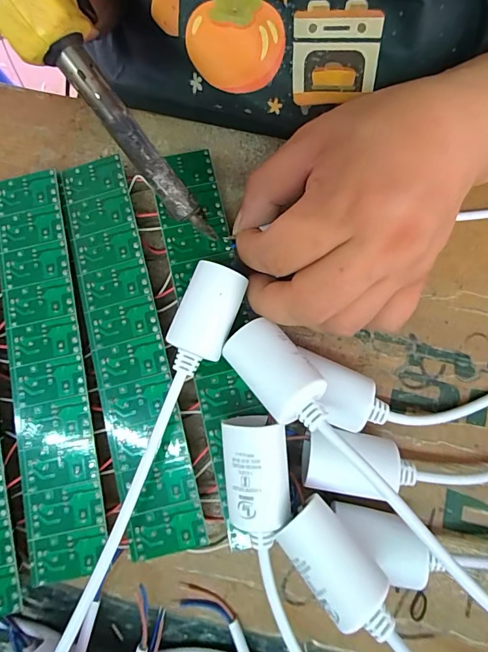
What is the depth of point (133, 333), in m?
0.210
